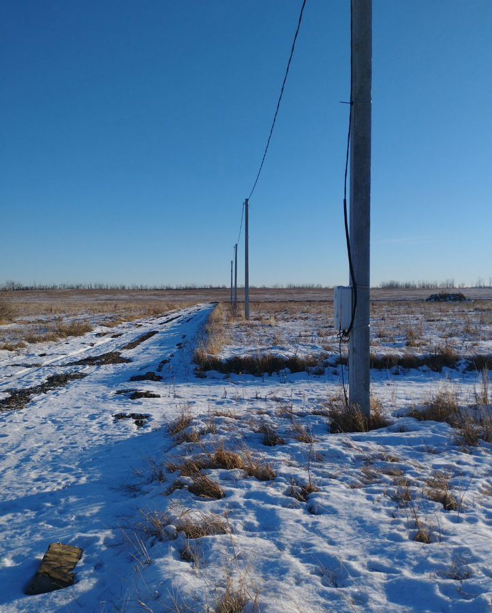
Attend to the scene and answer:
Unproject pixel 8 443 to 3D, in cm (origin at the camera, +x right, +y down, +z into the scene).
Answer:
(-314, 182, 563)

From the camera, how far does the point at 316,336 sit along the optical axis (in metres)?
15.8

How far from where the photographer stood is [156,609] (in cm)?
231

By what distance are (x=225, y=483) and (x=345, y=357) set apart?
24.7 feet

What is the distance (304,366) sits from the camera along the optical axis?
34.9 feet

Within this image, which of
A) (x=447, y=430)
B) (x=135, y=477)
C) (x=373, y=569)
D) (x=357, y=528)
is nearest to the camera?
(x=373, y=569)

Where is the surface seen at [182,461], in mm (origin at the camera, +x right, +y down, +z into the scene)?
(-670, 1630, 4469)

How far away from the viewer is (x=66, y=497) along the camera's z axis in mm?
4031

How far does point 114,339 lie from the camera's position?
60.9ft

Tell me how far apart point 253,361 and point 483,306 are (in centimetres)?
3052

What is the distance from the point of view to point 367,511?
3275mm

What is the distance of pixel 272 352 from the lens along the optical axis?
11562 millimetres

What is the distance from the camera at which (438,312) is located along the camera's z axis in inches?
1140

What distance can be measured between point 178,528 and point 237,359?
317 inches

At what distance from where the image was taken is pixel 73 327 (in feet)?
68.2

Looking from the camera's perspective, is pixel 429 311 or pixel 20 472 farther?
pixel 429 311

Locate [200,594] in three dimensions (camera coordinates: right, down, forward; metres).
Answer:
(-0.26, 1.61, 2.38)

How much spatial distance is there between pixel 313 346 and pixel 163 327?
12907 millimetres

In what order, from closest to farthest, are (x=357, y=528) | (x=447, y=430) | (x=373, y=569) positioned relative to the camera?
(x=373, y=569) → (x=357, y=528) → (x=447, y=430)

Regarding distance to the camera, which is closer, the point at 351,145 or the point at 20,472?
the point at 20,472

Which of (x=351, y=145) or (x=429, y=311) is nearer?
(x=351, y=145)

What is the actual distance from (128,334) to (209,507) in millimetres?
18000

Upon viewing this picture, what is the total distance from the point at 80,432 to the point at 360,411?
3.94m
